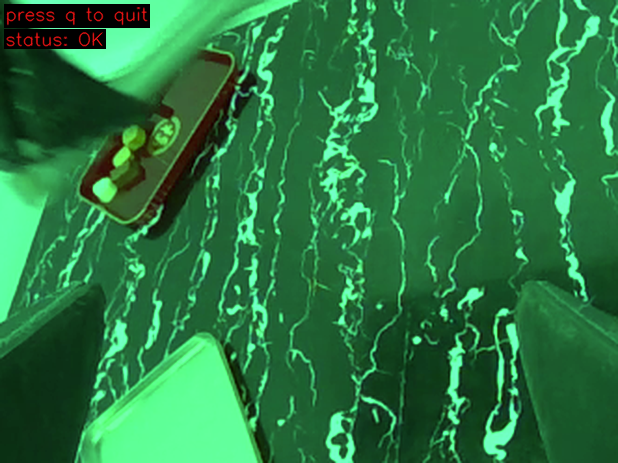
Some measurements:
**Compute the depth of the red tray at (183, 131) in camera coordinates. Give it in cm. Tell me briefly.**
It's 88.7 cm away.

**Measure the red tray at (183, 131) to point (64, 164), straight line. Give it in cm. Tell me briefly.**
Around 44.7 cm.

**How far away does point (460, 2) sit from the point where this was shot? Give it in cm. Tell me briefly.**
I'd say 70.4 cm.

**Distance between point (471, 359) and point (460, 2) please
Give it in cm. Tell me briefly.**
Roughly 36.2 cm in a straight line.

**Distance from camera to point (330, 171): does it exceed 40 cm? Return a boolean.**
true

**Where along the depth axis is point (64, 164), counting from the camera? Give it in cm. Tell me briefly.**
I'd say 44.7 cm.

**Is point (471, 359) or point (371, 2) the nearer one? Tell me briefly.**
Point (471, 359) is the nearer one.

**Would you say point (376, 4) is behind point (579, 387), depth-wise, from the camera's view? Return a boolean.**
true

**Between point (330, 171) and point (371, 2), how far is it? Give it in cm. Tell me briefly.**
approx 21.3 cm

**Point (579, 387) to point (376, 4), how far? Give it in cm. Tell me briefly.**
Just about 72.0 cm.

